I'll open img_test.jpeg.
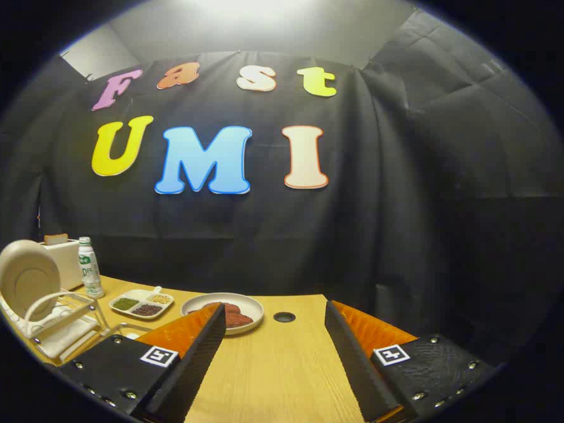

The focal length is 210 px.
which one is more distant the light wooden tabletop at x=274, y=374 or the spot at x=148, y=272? The spot at x=148, y=272 is the more distant one.
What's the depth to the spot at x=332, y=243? That's 74.0cm.
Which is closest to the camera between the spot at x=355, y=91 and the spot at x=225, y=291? The spot at x=225, y=291, by the look of it.
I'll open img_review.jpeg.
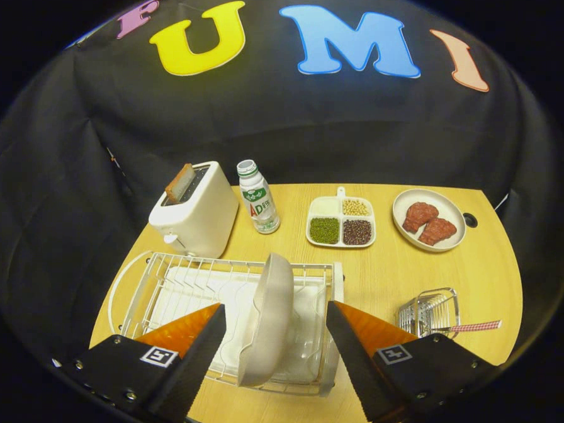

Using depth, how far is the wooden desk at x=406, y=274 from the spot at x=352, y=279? approx 11.8cm
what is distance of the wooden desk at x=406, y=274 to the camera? Looks like 34.5cm.
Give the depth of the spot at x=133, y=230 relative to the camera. The depth is 82.6cm.
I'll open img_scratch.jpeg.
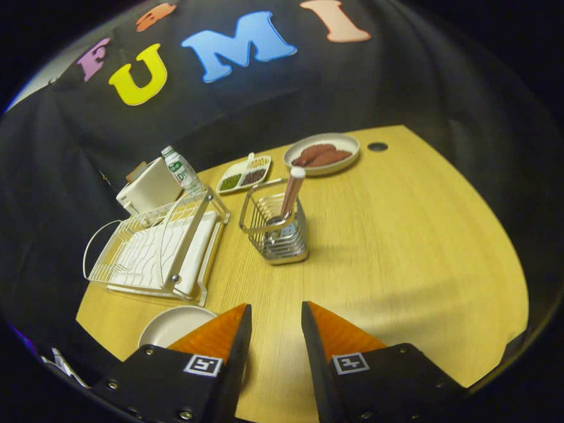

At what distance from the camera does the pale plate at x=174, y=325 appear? The camera is 26.0cm from the pale plate at x=174, y=325.
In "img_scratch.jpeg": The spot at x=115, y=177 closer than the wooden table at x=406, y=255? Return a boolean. False
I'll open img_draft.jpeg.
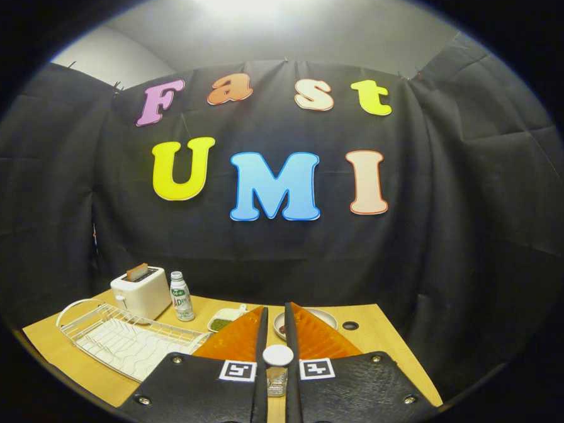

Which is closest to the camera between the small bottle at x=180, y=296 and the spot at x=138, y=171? The small bottle at x=180, y=296 is closer.
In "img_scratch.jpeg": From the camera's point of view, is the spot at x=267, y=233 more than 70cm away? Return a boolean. False
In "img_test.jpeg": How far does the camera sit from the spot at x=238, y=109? I'd say 75.0cm.
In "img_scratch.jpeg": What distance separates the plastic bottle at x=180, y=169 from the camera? It's 54.2cm away.
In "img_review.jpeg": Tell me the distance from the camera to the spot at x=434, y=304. About 24.7cm.
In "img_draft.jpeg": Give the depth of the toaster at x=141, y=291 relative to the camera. That's 47.0cm.
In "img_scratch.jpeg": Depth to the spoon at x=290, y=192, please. Roughly 20.4cm from the viewpoint.
